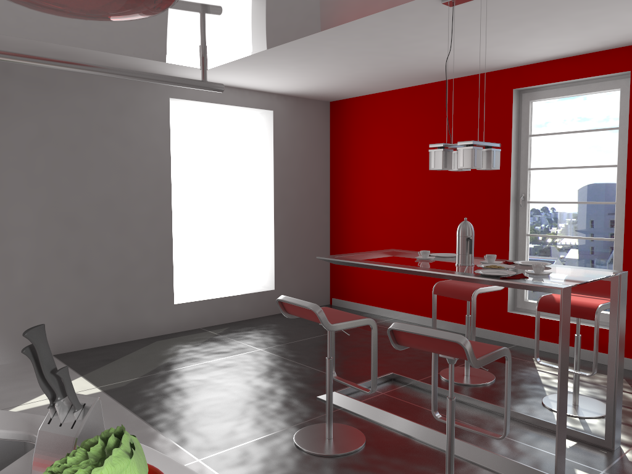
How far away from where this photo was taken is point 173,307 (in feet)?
18.6

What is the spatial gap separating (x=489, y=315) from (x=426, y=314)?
77cm

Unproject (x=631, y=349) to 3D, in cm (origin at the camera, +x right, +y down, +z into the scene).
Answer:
(256, 91, 444)

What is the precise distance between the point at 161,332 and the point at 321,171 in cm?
277

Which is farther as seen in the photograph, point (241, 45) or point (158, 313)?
point (158, 313)

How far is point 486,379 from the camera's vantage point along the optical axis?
420 centimetres

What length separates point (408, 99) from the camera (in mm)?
6001

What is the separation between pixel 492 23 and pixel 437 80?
74.8 inches

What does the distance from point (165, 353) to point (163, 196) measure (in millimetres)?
1575

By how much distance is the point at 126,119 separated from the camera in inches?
206

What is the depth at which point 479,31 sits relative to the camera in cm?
395

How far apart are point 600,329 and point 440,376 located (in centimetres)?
150

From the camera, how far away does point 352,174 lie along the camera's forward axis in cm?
671

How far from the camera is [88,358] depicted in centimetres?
480

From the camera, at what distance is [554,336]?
492 cm

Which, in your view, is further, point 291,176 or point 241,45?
point 291,176

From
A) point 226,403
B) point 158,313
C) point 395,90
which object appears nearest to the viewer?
point 226,403

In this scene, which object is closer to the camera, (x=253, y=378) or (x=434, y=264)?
(x=434, y=264)

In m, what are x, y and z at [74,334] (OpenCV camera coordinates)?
(-2.21, 0.90, 5.02)

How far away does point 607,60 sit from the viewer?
14.7 feet

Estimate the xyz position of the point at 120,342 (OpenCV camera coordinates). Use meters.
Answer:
(-1.90, 1.03, 5.30)

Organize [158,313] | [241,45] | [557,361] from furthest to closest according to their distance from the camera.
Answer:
1. [158,313]
2. [557,361]
3. [241,45]

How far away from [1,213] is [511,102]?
4.60m
